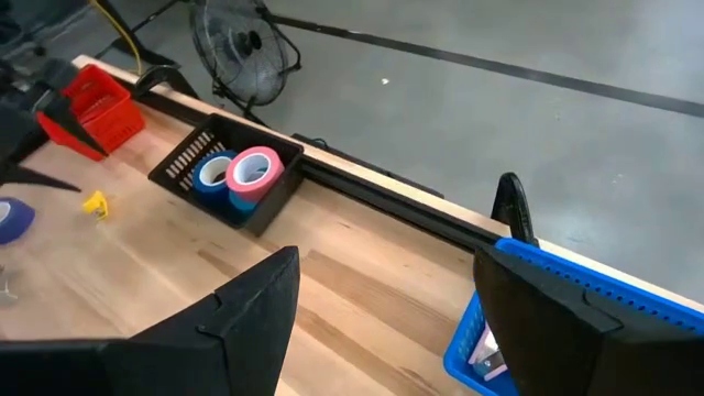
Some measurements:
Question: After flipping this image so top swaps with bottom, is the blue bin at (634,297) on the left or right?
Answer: Right

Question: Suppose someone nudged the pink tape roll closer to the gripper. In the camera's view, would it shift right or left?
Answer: Right

